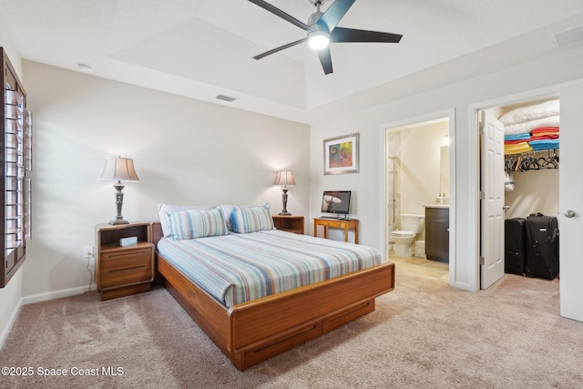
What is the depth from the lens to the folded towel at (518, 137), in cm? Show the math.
Edge pixels: (504, 138), (530, 136)
Physical span across the view ≈ 35.5 cm
Apparent span = sqrt((530 - 504)^2 + (138 - 136)^2) = 26 px
Focal length ≈ 280 px
Distance from the camera = focal length * physical span / apparent span = 280 * 35.5 / 26 = 382.3 cm
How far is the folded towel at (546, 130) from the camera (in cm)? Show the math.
Edge pixels: (531, 131), (559, 129)
Physical span across the view ≈ 36.0 cm
Apparent span = sqrt((559 - 531)^2 + (131 - 129)^2) = 28 px
Distance from the camera = focal length * physical span / apparent span = 280 * 36.0 / 28 = 360.0 cm
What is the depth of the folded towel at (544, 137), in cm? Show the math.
Edge pixels: (530, 137), (559, 135)
Physical span across the view ≈ 36.9 cm
Apparent span = sqrt((559 - 530)^2 + (137 - 135)^2) = 29 px
Distance from the camera = focal length * physical span / apparent span = 280 * 36.9 / 29 = 356.3 cm
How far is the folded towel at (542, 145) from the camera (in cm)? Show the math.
Edge pixels: (529, 146), (559, 144)
Physical span across the view ≈ 37.5 cm
Apparent span = sqrt((559 - 529)^2 + (146 - 144)^2) = 30 px
Distance from the camera = focal length * physical span / apparent span = 280 * 37.5 / 30 = 350.0 cm
